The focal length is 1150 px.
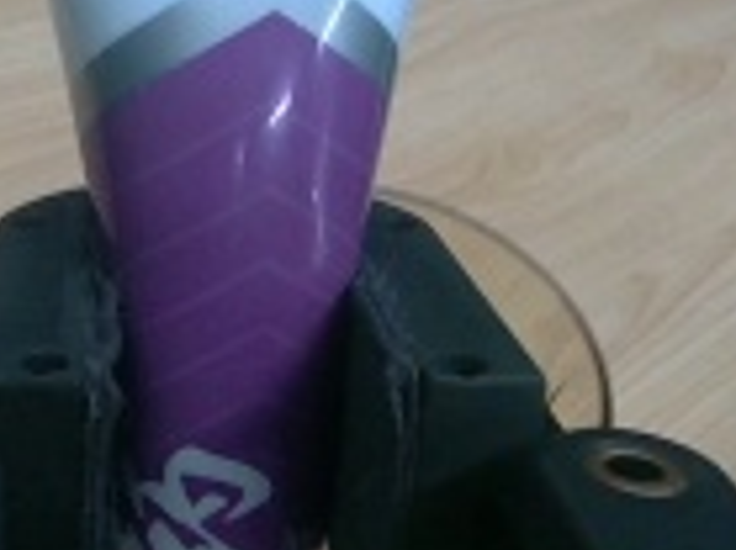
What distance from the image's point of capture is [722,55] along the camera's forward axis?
1.622ft

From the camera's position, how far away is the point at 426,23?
45.4 centimetres

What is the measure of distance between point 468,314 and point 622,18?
42.8cm

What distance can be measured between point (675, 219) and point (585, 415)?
216mm

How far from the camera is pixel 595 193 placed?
0.417m

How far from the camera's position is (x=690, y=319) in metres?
0.389

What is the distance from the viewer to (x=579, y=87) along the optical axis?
0.454 meters

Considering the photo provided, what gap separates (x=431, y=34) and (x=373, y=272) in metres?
0.368

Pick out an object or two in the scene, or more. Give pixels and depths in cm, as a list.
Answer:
- toothpaste tube (240, 118): 8.1 cm

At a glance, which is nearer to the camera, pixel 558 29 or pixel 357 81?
pixel 357 81

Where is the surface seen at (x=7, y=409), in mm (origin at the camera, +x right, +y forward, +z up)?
(-24, 74, -9)

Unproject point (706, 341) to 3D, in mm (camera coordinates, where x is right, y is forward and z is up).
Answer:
(100, 385, -20)

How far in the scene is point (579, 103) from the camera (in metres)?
0.447

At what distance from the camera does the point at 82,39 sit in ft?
0.263

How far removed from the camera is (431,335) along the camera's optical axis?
0.280 ft

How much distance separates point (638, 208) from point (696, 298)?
0.038m
